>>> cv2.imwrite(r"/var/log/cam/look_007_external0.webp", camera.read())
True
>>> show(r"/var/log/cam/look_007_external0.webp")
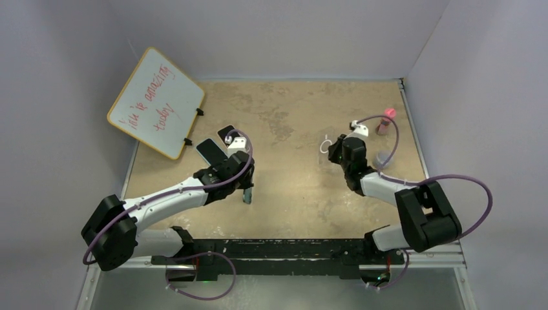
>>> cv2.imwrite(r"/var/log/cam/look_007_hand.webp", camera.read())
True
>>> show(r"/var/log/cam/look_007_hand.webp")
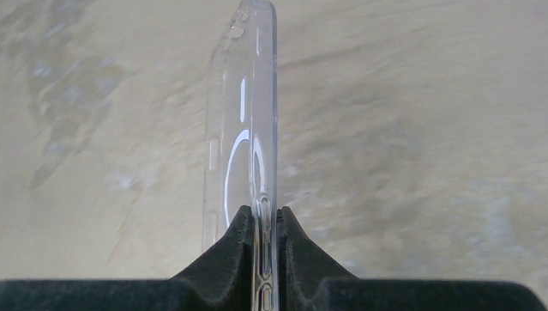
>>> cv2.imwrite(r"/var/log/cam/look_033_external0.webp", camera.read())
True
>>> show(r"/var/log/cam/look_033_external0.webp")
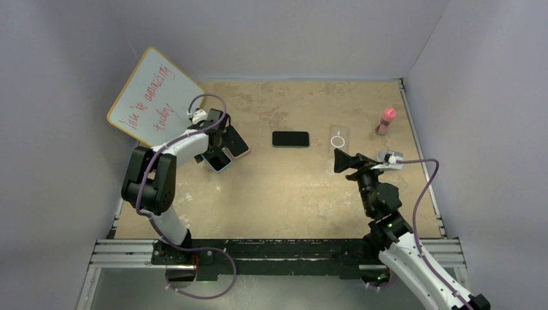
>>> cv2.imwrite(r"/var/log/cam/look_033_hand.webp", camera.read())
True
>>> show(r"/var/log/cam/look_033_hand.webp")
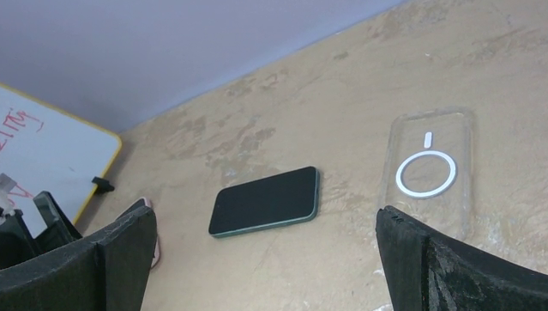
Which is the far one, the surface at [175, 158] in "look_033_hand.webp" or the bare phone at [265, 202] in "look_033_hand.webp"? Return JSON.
{"answer": "surface at [175, 158] in \"look_033_hand.webp\""}

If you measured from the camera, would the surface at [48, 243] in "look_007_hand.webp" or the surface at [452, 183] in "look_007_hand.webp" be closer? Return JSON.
{"answer": "surface at [452, 183] in \"look_007_hand.webp\""}

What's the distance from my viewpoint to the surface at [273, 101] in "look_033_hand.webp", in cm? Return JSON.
{"answer_cm": 58.2}

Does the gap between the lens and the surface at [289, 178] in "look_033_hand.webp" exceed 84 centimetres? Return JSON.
{"answer": false}

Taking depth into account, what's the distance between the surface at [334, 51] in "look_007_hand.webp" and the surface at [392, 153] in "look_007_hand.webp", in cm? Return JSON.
{"answer_cm": 6.8}

